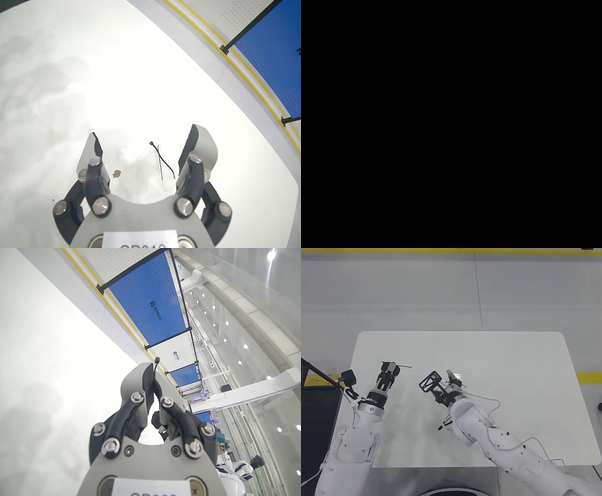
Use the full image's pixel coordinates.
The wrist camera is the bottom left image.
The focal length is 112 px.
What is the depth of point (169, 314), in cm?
210.0
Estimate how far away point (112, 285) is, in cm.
163.2
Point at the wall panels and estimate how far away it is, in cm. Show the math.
Position in the image: (151, 299)
Endpoints: (134, 269), (177, 334)
Span in pixels = √((177 − 134)² + (334 − 269)²) = 78 px
Real span ≈ 134.7 cm
Distance from the camera = focal length × real span ÷ span in pixels = 112 × 134.7 ÷ 78 = 193.4 cm
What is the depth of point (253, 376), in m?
4.436
